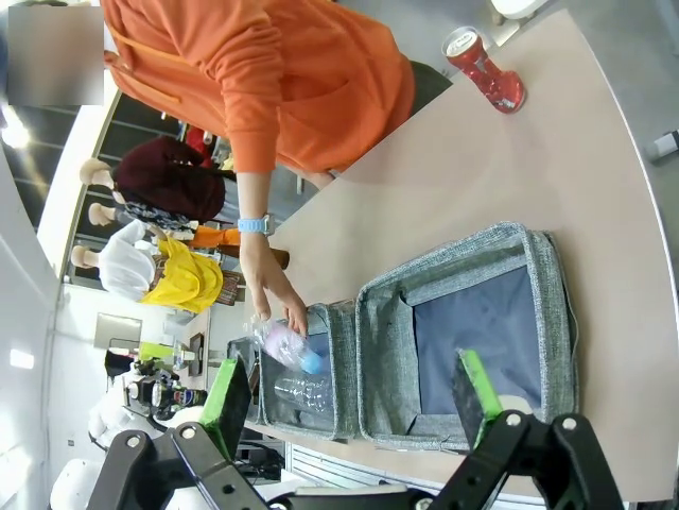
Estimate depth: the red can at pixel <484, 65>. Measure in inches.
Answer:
15.7 inches
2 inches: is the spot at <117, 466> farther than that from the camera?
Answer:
yes
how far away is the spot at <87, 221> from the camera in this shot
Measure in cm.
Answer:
520.4 centimetres
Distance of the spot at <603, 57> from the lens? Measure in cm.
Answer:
107.3 centimetres
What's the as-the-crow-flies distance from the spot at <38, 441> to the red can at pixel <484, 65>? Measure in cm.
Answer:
593.5 centimetres
